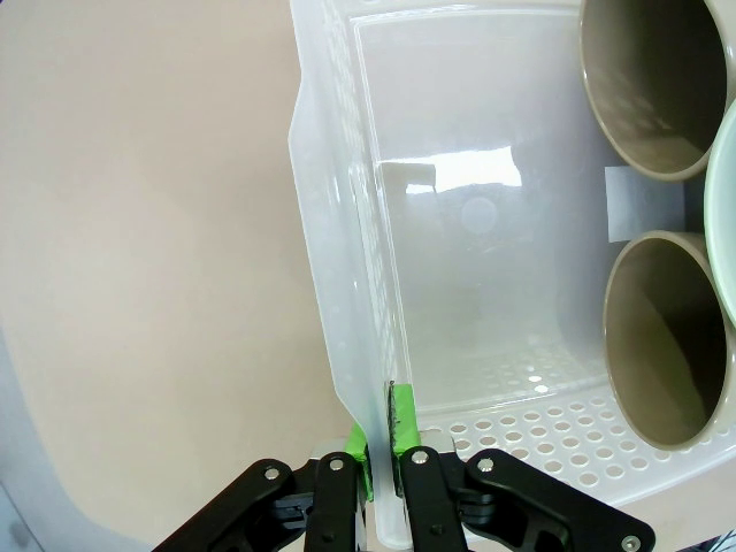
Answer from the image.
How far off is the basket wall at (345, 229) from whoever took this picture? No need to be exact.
4 in
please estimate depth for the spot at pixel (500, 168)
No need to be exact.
7 in
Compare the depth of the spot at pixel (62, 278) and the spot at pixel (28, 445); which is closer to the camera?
the spot at pixel (62, 278)
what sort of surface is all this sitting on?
a plain, pale beige tabletop
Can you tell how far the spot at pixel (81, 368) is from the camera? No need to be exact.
11 in
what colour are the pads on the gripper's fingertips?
they're bright green.
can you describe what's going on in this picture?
a black gripper is pinching the edge of a translucent white plastic basket. there are two brownish cups and part of a pale green one over on the right, and the left side is mostly bare surface.
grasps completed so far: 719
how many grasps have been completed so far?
719 grasps have been completed so far.
